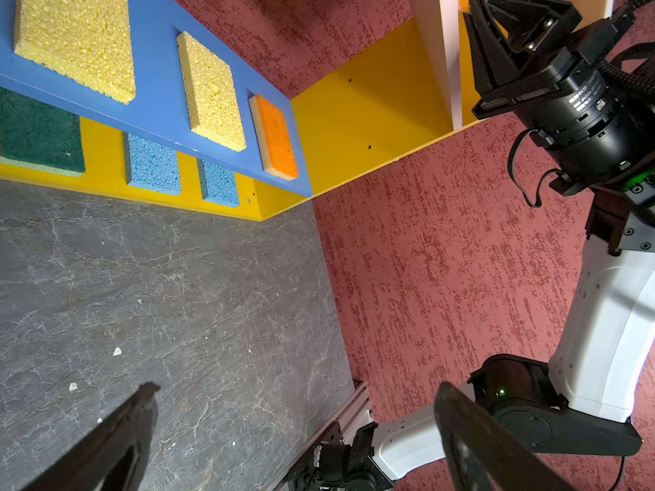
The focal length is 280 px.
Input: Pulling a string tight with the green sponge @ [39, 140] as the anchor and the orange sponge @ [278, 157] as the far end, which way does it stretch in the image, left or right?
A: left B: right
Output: B
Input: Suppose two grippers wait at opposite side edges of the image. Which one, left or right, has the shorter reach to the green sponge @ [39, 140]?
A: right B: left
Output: B
